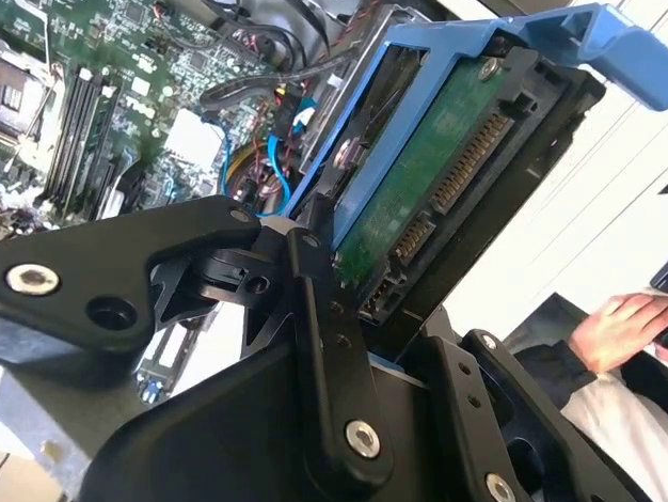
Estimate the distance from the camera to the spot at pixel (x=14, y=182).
From where the picture was taken, the spot at pixel (x=14, y=182) is about 422 mm away.
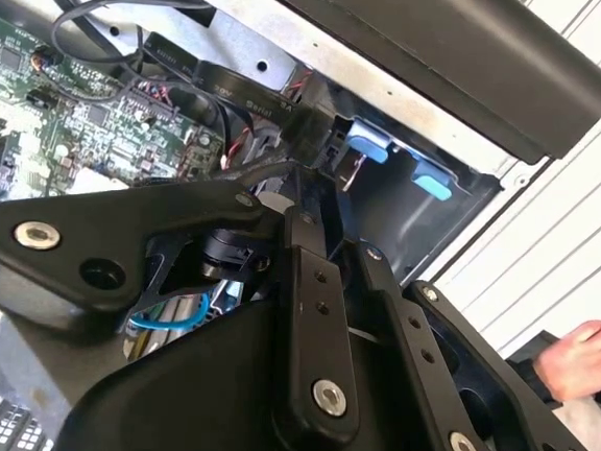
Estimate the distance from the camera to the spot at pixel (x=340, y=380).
From where the picture was taken, the spot at pixel (x=340, y=380) is about 71 mm away.
